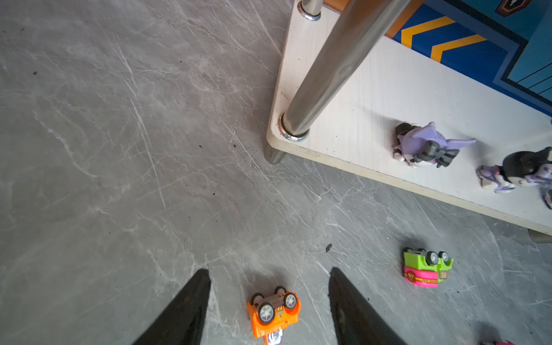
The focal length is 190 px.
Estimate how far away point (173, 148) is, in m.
0.21
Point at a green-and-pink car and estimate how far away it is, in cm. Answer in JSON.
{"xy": [428, 266], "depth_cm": 21.9}
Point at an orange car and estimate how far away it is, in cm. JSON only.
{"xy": [274, 310], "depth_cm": 15.9}
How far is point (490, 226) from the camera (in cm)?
29.9
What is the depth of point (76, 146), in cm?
18.3
